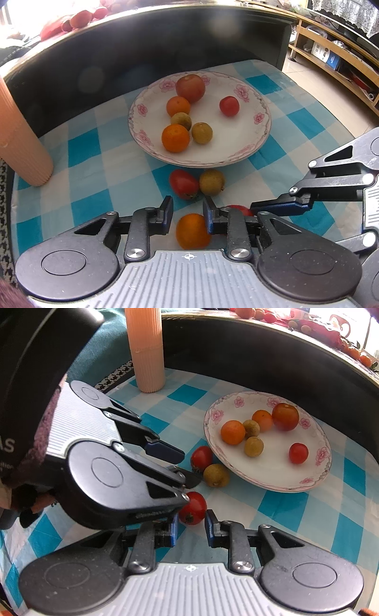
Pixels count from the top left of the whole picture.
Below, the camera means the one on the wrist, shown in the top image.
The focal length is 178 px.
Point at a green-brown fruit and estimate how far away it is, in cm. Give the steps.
Position in the image: (210, 181)
Opposite edges: (199, 182), (224, 182)
Size in pixels = 224 − 199 = 25 px
Real size ≈ 2.5 cm
Distance = focal length × real size ÷ size in pixels = 178 × 2.5 ÷ 25 = 17.8 cm
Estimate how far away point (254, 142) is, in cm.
18.8
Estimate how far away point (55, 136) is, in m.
0.239
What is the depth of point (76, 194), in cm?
18.5
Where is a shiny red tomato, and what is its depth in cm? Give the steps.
Position in the image: (183, 183)
Opposite edges: (171, 173), (196, 195)
Size in pixels = √((196 − 171)² + (195 − 173)²) = 33 px
Real size ≈ 3.3 cm
Distance = focal length × real size ÷ size in pixels = 178 × 3.3 ÷ 33 = 17.8 cm
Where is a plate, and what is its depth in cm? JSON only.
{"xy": [257, 146], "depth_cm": 17.7}
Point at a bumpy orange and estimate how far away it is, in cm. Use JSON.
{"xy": [192, 231], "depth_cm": 13.0}
